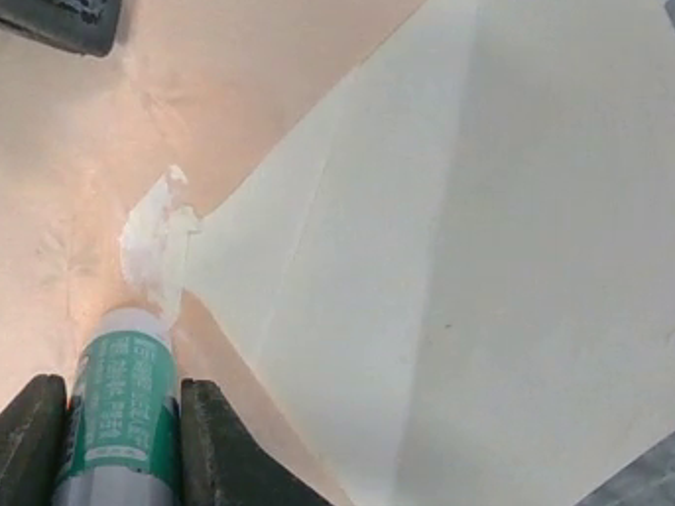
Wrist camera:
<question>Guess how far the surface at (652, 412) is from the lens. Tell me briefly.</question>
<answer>That's 8.1 in.</answer>
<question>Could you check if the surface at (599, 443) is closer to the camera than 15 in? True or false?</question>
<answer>true</answer>
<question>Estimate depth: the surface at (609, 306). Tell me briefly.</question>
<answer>The camera is 7.8 in from the surface at (609, 306).</answer>
